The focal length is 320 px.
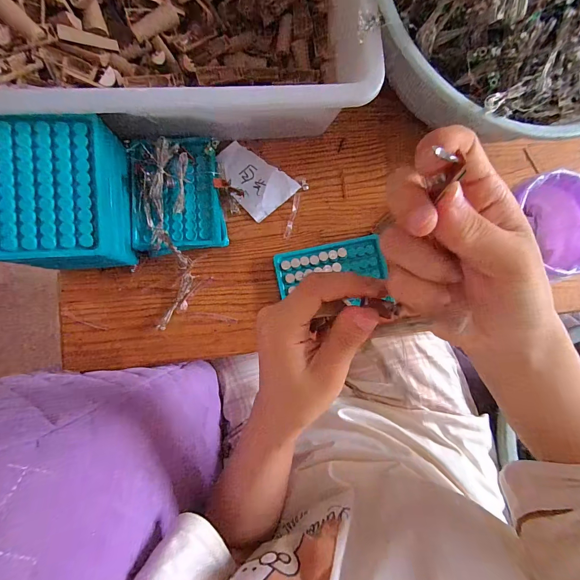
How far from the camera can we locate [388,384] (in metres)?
0.394

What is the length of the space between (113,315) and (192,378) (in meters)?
0.119

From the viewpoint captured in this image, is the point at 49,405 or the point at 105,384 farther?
the point at 105,384

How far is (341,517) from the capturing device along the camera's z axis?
0.277 m

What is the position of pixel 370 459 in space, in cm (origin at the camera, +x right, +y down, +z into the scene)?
(8.3, 17.4, 33.1)

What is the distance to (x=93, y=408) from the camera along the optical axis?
0.740ft

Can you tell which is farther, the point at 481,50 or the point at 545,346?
the point at 481,50

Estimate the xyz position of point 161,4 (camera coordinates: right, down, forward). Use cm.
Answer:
(-13.1, -29.1, 32.1)

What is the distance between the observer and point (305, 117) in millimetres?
348

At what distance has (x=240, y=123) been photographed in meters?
0.353

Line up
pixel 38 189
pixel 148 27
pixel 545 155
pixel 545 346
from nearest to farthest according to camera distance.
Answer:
pixel 545 346 < pixel 38 189 < pixel 148 27 < pixel 545 155

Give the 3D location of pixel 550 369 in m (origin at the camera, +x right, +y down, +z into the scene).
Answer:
(0.151, 0.046, 0.184)

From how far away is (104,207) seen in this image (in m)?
0.301

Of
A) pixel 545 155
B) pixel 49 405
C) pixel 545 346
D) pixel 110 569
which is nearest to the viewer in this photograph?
pixel 545 346

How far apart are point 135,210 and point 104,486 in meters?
0.270

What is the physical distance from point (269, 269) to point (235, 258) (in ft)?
0.141

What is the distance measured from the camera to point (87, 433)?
20.1 centimetres

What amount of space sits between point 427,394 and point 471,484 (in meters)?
0.096

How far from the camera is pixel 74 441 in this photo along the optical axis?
0.621ft

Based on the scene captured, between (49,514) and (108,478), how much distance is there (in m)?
0.040

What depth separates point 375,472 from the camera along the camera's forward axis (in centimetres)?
31.9

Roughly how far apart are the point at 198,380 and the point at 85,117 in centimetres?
28.6
